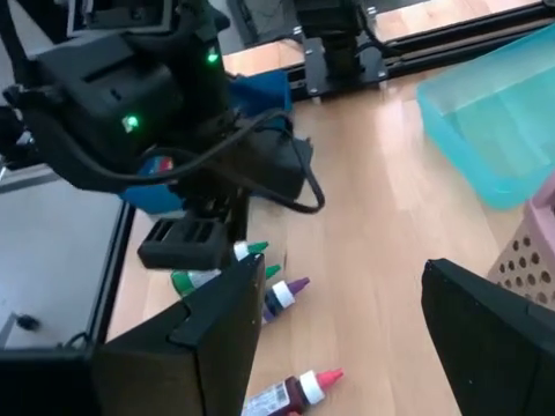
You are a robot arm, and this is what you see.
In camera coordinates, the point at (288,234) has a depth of forty-eight centimetres.
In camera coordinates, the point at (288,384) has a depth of thirty-five centimetres.
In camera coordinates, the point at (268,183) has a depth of twenty-eight centimetres.
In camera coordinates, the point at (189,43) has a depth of twenty-two centimetres.
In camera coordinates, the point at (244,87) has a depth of fifty-nine centimetres.
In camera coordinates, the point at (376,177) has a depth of forty-eight centimetres.
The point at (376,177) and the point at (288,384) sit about twenty-seven centimetres from each other.
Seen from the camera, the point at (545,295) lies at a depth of twenty-one centimetres.
